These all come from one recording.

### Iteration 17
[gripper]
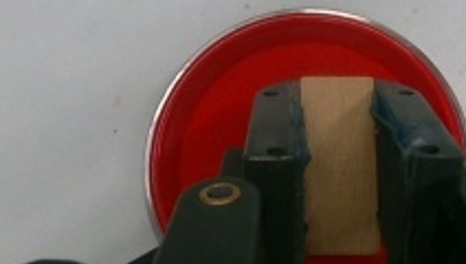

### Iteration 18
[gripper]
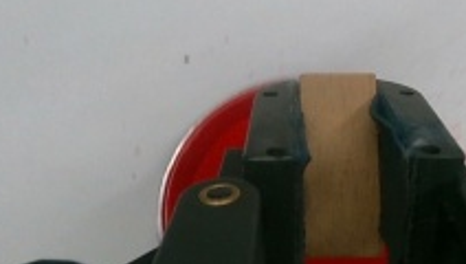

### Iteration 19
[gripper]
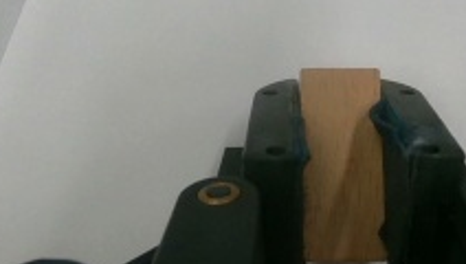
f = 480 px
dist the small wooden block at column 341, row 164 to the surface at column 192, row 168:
35 millimeters
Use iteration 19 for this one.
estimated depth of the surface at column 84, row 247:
110 millimeters
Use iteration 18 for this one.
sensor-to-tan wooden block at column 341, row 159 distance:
100 millimeters
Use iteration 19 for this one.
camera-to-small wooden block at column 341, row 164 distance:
96 millimeters
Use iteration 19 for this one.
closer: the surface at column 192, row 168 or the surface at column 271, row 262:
The surface at column 271, row 262
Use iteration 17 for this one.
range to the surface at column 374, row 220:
97 millimeters
